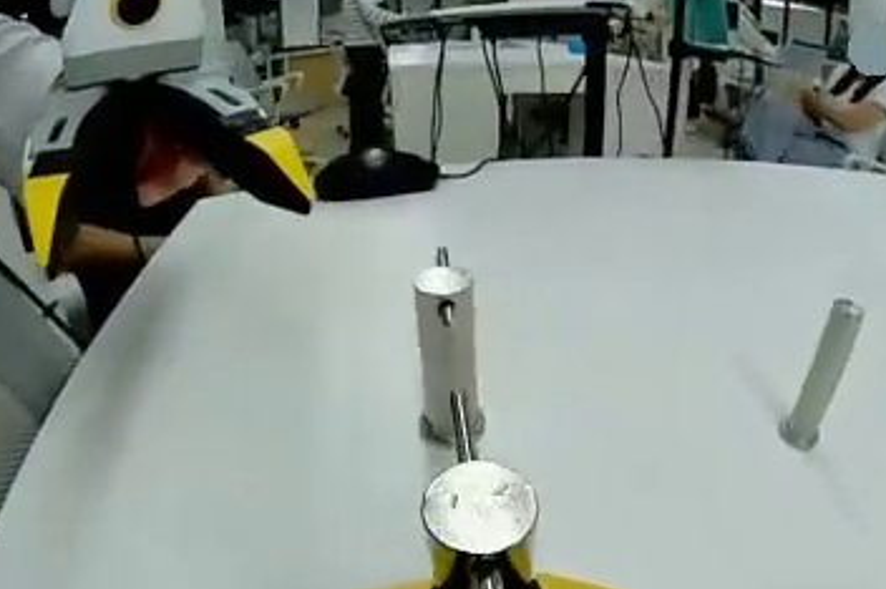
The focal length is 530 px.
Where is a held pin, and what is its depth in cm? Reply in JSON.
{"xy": [479, 507], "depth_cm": 9.3}
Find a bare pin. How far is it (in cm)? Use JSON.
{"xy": [821, 376], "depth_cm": 16.9}
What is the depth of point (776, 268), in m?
0.32
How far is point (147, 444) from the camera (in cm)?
19.8
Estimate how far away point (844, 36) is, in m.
3.73
